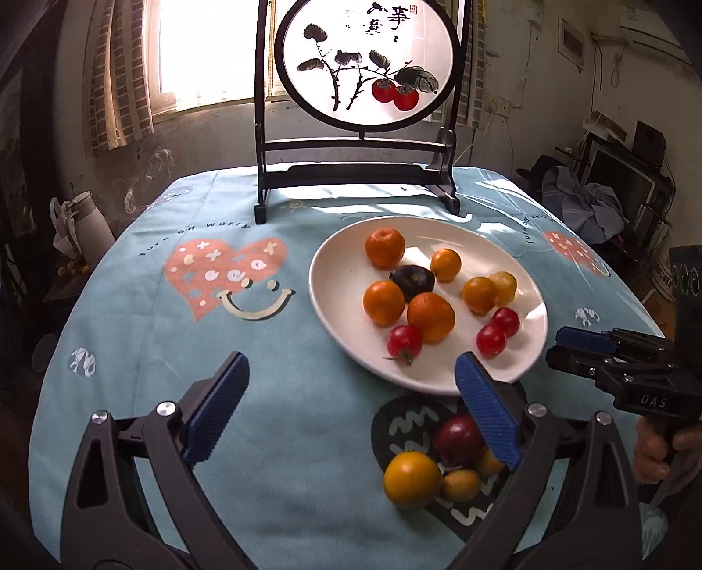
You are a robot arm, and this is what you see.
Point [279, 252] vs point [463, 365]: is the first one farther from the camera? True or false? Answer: true
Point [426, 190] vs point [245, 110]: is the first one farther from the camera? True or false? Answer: false
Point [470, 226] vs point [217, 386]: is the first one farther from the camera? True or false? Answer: true
